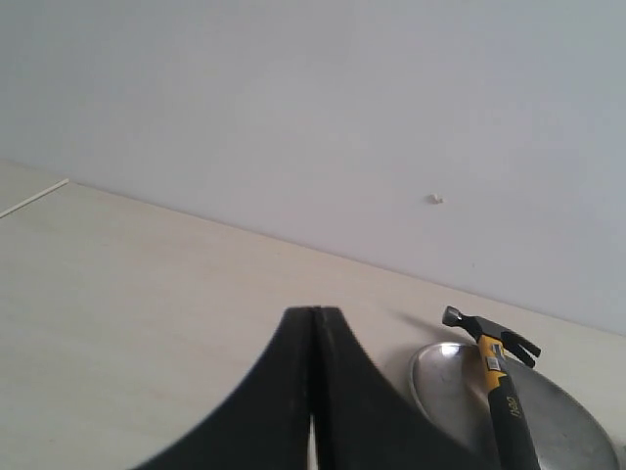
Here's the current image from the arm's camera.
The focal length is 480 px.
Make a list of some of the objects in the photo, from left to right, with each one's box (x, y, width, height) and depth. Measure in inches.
- metal pan: [409, 343, 211, 127], 19.8 in
- hammer: [442, 306, 99, 164], 15.2 in

